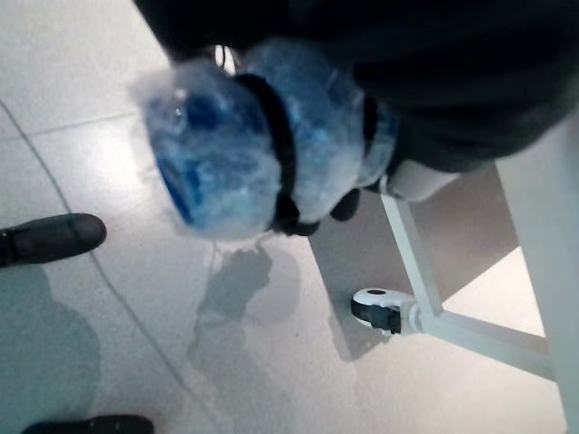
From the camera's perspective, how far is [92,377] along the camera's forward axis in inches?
18.67

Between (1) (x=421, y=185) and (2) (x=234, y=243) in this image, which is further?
(2) (x=234, y=243)

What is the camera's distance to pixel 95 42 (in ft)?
1.63

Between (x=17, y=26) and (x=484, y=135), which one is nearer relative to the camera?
(x=484, y=135)

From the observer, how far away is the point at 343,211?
5.98 inches

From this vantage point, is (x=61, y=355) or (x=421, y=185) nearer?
(x=421, y=185)

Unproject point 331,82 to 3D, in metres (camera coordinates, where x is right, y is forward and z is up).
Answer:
(0.014, 0.112, 0.060)

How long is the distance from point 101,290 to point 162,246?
0.12m

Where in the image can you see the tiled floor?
(100, 344)

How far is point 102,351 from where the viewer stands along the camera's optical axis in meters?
0.48

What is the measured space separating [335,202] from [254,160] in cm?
4.3

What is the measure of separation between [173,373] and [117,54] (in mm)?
591

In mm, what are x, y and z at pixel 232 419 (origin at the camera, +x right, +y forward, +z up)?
(-125, 566, -368)

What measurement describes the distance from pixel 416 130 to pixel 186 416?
619 millimetres

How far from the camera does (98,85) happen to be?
19.57 inches

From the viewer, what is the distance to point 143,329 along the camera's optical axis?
50.5 cm

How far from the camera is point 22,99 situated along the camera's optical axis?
453 mm

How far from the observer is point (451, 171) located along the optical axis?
12.8 centimetres
